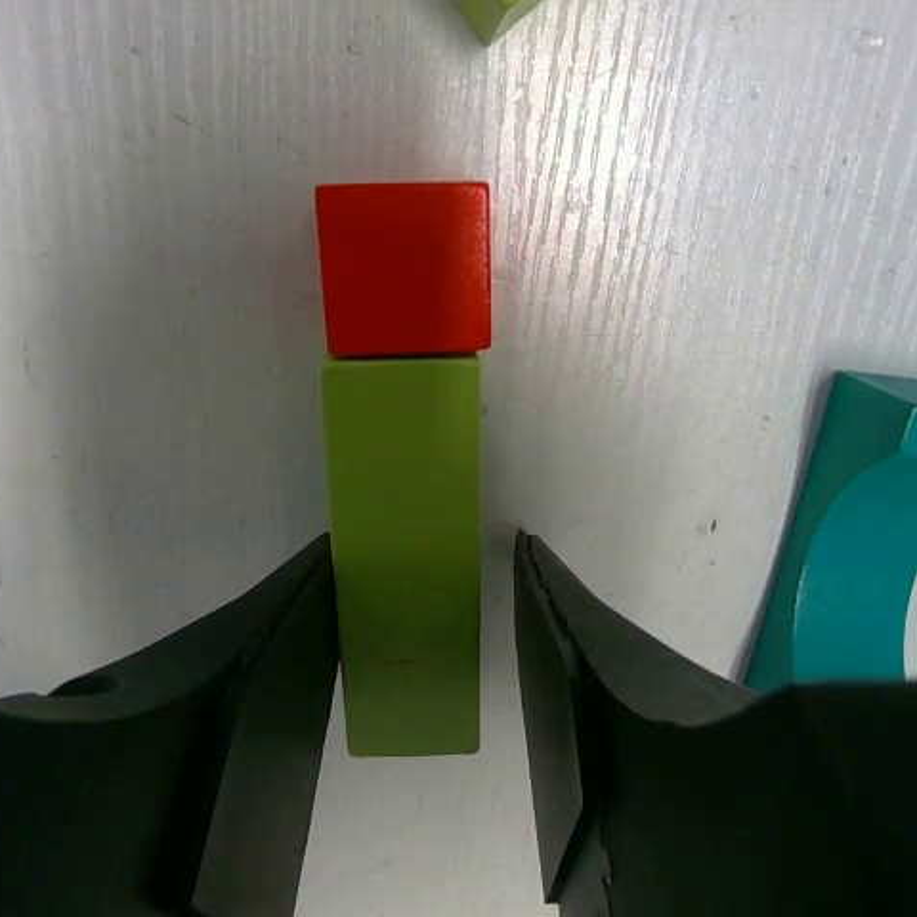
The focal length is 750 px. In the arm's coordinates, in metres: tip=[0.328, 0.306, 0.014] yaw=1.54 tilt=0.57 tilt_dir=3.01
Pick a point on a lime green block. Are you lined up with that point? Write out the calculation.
Lime green block: pixel (404, 419)
Where the gripper would land: (429, 553)
Gap right in the image ≈ -0.004 m
Gap up in the image ≈ 0.034 m
Image right, in the arm's axes = (cos(yaw), sin(yaw)) = (cos(1.54), sin(1.54)) = (0.031, 1.000)
Image up, in the arm's axes = (-sin(yaw), cos(yaw)) = (-1.000, 0.031)
Move = gap right * image right + gap up * image up = -0.004 * (0.031, 1.000) + 0.034 * (-1.000, 0.031) = (-0.034, -0.003) m
Target = tip + move = (0.328, 0.306) + (-0.034, -0.003) = (0.294, 0.303) m
Length of the move = sqrt((-0.034)^2 + (-0.003)^2) = 0.034 m
Lined up (within 0.02 m)? 0.034 >= 0.02, so no
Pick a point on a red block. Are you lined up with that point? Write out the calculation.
Red block: pixel (404, 247)
Where the gripper would land: (429, 553)
Gap right in the image ≈ -0.004 m
Gap up in the image ≈ 0.059 m
Image right, in the arm's axes = (cos(yaw), sin(yaw)) = (cos(1.54), sin(1.54)) = (0.031, 1.000)
Image up, in the arm's axes = (-sin(yaw), cos(yaw)) = (-1.000, 0.031)
Move = gap right * image right + gap up * image up = -0.004 * (0.031, 1.000) + 0.059 * (-1.000, 0.031) = (-0.059, -0.002) m
Target = tip + move = (0.328, 0.306) + (-0.059, -0.002) = (0.269, 0.304) m
Length of the move = sqrt((-0.059)^2 + (-0.002)^2) = 0.059 m
Lined up (within 0.02 m)? 0.059 >= 0.02, so no
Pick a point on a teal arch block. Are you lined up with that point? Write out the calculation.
Teal arch block: pixel (908, 447)
Where the gripper would land: (429, 553)
Gap right in the image ≈ 0.078 m
Gap up in the image ≈ 0.028 m
Image right, in the arm's axes = (cos(yaw), sin(yaw)) = (cos(1.54), sin(1.54)) = (0.031, 1.000)
Image up, in the arm's axes = (-sin(yaw), cos(yaw)) = (-1.000, 0.031)
Move = gap right * image right + gap up * image up = 0.078 * (0.031, 1.000) + 0.028 * (-1.000, 0.031) = (-0.026, 0.079) m
Target = tip + move = (0.328, 0.306) + (-0.026, 0.079) = (0.302, 0.385) m
Length of the move = sqrt((-0.026)^2 + 0.079^2) = 0.083 m
Lined up (within 0.02 m)? 0.083 >= 0.02, so no
